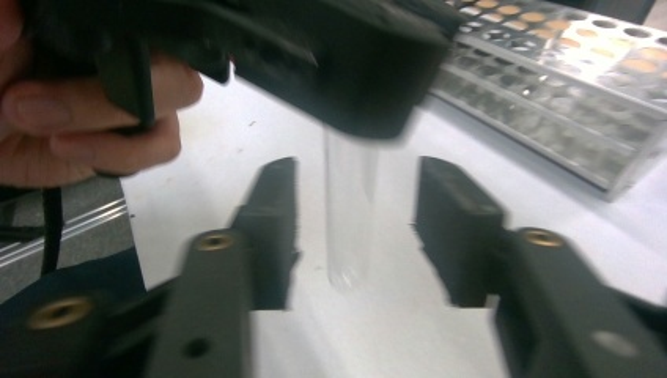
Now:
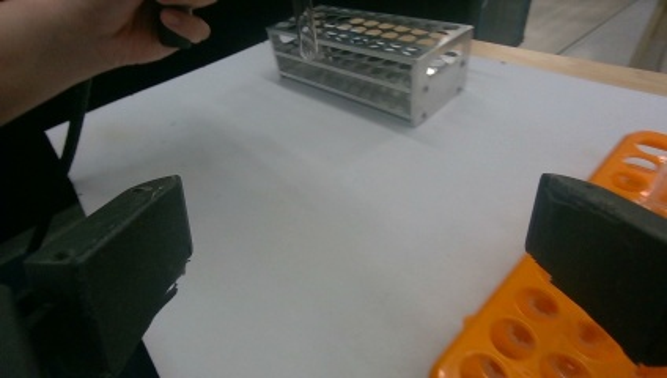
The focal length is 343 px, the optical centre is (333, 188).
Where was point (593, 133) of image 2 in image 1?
out of view
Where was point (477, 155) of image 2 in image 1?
out of view
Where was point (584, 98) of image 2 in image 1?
out of view
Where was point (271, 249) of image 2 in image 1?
out of view
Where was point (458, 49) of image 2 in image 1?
out of view
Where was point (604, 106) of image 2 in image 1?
out of view
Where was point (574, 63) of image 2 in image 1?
out of view
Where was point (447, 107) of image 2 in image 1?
[659, 173]
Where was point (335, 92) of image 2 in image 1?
[477, 115]
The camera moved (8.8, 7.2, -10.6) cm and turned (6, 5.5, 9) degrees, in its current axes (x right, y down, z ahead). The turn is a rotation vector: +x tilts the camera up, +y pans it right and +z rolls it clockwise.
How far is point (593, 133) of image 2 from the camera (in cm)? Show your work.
Same point in image 1: out of view, so can't triangulate
Depth ≈ 31.8 cm
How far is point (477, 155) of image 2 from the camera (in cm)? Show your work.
Same point in image 1: out of view, so can't triangulate
Depth ≈ 31.8 cm
